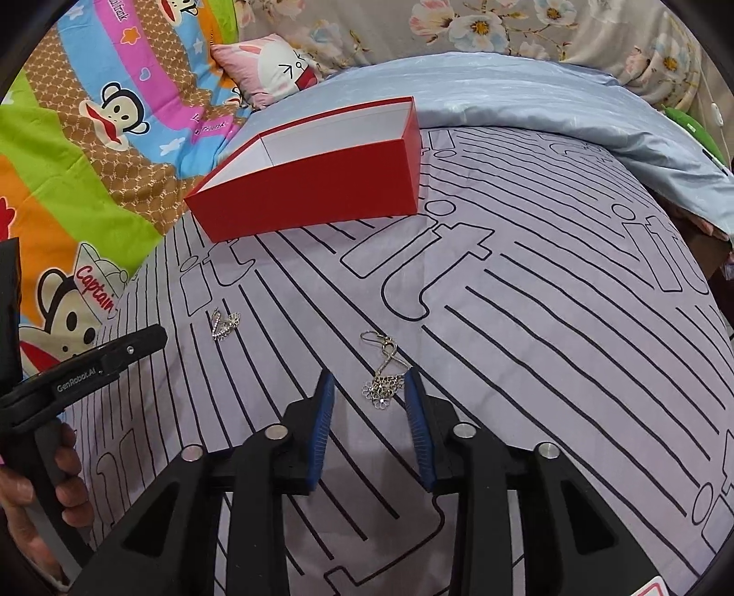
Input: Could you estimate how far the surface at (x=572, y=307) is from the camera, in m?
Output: 0.134m
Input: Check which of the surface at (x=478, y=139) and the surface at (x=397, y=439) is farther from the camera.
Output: the surface at (x=478, y=139)
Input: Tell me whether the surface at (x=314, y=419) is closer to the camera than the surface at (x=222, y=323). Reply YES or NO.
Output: YES
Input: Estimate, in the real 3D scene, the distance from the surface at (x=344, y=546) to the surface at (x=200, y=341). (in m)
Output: 0.176m
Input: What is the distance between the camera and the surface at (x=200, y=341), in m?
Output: 0.193m
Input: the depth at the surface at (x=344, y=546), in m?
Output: 0.094m
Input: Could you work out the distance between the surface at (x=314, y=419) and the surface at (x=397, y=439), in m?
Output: 0.053m
